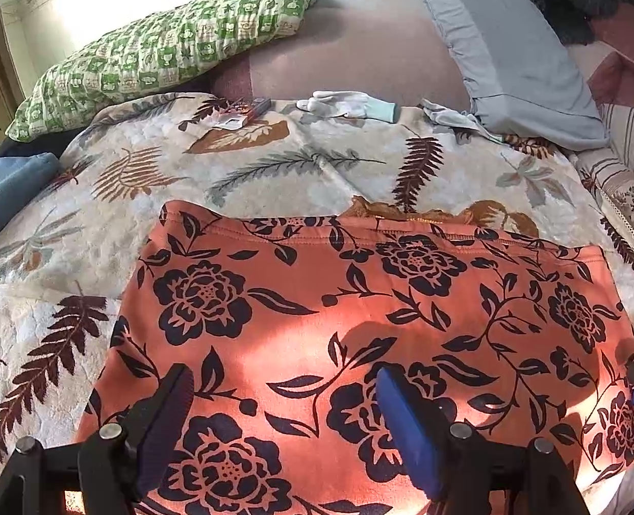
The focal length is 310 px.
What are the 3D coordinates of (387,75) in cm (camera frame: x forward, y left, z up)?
(52.2, -14.4, 35.2)

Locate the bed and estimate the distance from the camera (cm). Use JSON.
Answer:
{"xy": [44, 303], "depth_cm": 20.9}

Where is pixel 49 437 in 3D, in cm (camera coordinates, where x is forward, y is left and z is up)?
(13.6, 19.4, -12.9)

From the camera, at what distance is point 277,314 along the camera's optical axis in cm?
20.4

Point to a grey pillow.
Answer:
[508, 43]

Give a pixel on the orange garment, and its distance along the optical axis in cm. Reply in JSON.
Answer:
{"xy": [360, 323], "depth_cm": 20.1}

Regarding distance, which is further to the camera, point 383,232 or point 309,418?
point 383,232

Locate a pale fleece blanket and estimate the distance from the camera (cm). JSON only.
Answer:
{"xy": [284, 166], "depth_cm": 38.9}

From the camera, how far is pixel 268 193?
0.348 meters

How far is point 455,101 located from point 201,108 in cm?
48.2

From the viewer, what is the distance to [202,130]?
46.1 cm

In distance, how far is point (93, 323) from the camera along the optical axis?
0.692ft

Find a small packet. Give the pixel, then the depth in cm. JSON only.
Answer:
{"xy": [242, 112], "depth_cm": 49.0}

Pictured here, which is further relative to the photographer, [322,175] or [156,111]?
[156,111]

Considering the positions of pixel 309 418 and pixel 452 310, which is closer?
pixel 309 418

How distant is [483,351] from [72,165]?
0.631 metres

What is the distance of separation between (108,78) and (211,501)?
2.119 feet

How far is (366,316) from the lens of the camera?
20.5 cm

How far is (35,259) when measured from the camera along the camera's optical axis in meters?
0.261

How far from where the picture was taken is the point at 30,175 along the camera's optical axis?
0.349m

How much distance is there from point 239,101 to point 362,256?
43.5cm

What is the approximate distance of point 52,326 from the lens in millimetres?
200

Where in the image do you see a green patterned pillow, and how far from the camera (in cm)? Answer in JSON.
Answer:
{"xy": [160, 48], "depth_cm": 42.0}
